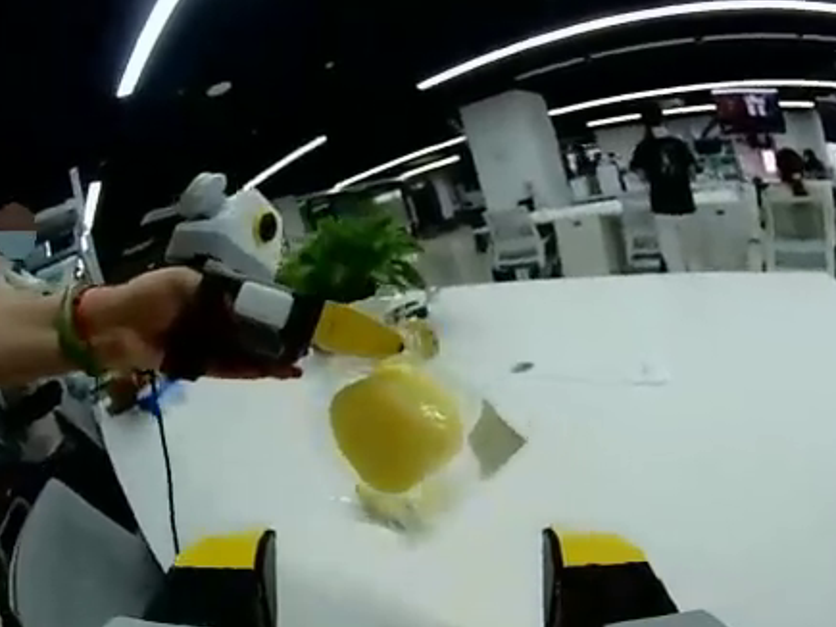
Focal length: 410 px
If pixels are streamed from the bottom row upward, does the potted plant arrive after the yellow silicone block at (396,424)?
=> yes
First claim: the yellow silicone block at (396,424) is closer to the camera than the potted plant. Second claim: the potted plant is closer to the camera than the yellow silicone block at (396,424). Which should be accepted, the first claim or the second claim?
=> the first claim
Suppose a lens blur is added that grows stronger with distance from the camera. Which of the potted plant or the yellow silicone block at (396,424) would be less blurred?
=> the yellow silicone block
